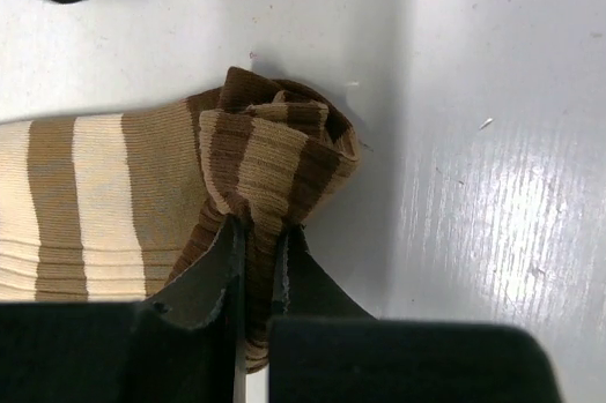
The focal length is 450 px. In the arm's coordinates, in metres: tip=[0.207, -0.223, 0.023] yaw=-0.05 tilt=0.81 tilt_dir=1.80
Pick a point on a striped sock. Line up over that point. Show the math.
Striped sock: at (82, 189)
Where the gripper would land: (284, 219)
Offset right in the image ≈ -0.079 m
Offset up in the image ≈ 0.008 m
Image right, in the arm's axes = (cos(yaw), sin(yaw)) = (cos(-0.05), sin(-0.05)) = (0.999, -0.050)
Image up, in the arm's axes = (-sin(yaw), cos(yaw)) = (0.050, 0.999)
Move = offset right × image right + offset up × image up = -0.079 × (0.999, -0.050) + 0.008 × (0.050, 0.999) = (-0.079, 0.012) m
New position = tip + move = (0.207, -0.223) + (-0.079, 0.012) = (0.128, -0.211) m
Length of the move = √((-0.079)² + 0.012²) = 0.080 m
Lined up to begin with (within 0.02 m)? 0.080 ≥ 0.02, so no
